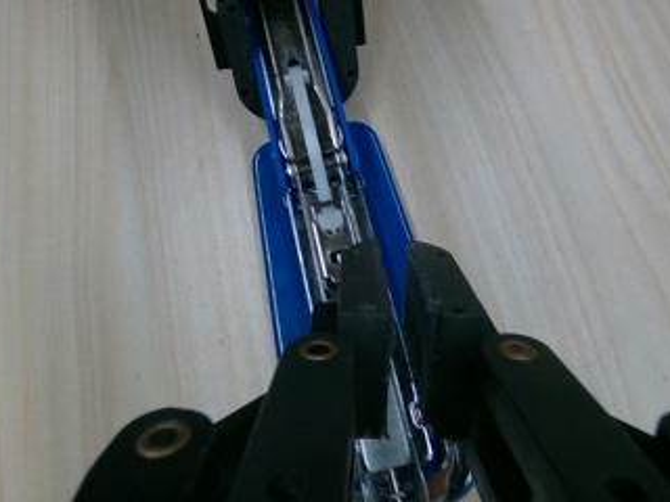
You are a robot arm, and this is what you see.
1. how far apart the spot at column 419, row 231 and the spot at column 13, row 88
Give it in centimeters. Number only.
18.1
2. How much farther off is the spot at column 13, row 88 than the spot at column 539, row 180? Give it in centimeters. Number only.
3.0
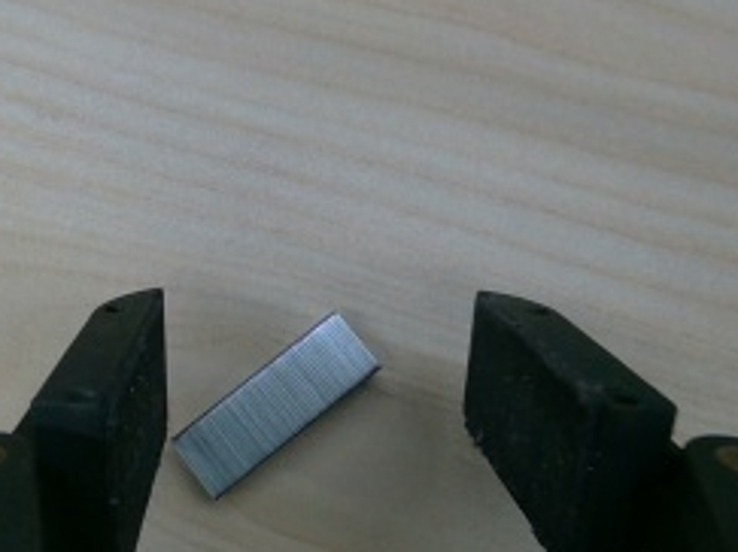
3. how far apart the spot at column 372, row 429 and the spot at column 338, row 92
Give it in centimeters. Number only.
6.7
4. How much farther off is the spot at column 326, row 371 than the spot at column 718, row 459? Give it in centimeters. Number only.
4.0
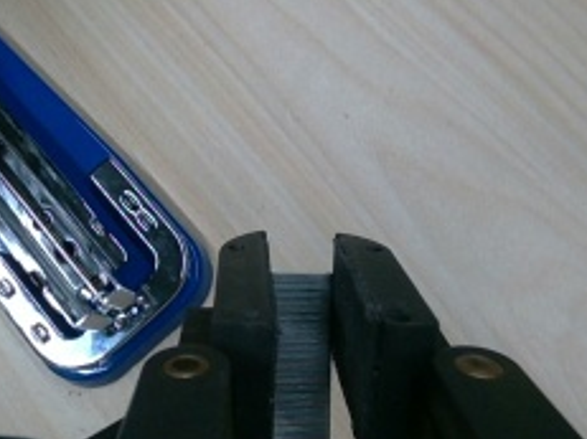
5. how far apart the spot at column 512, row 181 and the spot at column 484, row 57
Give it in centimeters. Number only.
4.4
